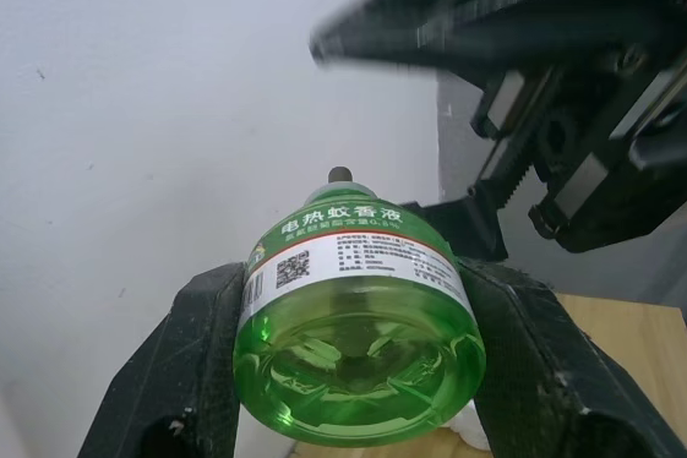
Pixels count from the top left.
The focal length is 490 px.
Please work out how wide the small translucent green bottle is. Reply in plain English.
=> Best guess: 0.045 m.
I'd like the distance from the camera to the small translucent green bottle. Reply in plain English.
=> Looks like 0.074 m.
